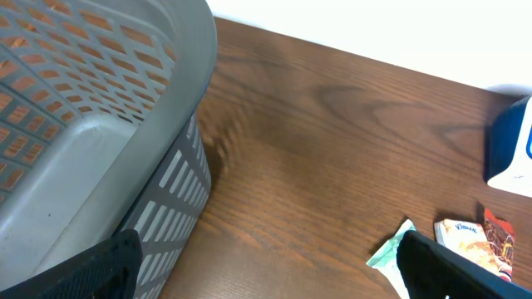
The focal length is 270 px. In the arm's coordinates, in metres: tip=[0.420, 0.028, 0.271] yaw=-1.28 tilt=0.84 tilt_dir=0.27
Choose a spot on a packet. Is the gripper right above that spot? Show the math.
Packet: at (497, 227)
Spot straight below the gripper: (260, 255)
Gap right in the picture: about 0.307 m
Gap up in the picture: about 0.035 m
Picture right, in the arm's axes = (cos(yaw), sin(yaw)) = (cos(-1.28), sin(-1.28)) = (0.287, -0.958)
Picture up, in the arm's axes = (-sin(yaw), cos(yaw)) = (0.958, 0.287)
Move = gap right * picture right + gap up * picture up = 0.307 * (0.287, -0.958) + 0.035 * (0.958, 0.287) = (0.122, -0.284) m
Target = tip + move = (0.420, 0.028) + (0.122, -0.284) = (0.542, -0.256) m
Length of the move = sqrt(0.122^2 + (-0.284)^2) = 0.309 m
Lined up (within 0.02 m)? 0.309 >= 0.02, so no
